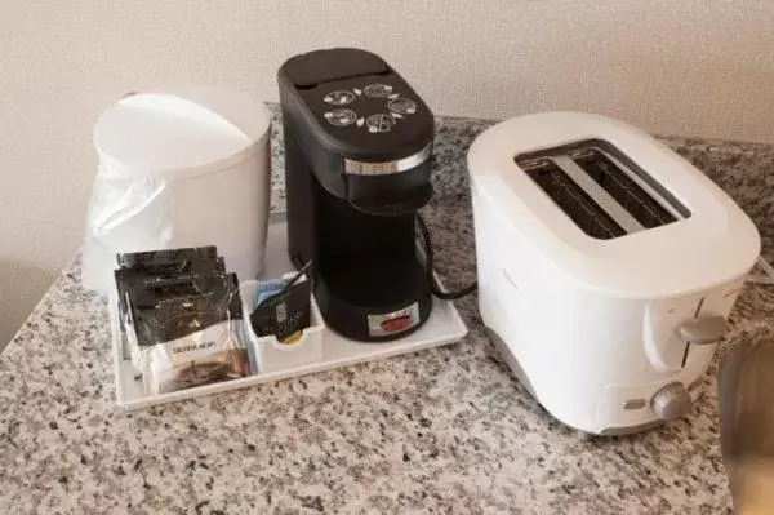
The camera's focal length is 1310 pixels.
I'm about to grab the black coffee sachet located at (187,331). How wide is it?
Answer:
~11.4 cm
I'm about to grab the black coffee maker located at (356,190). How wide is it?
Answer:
~13.1 cm
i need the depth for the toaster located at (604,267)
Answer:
~104.1 cm
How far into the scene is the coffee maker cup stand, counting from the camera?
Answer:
~118.5 cm
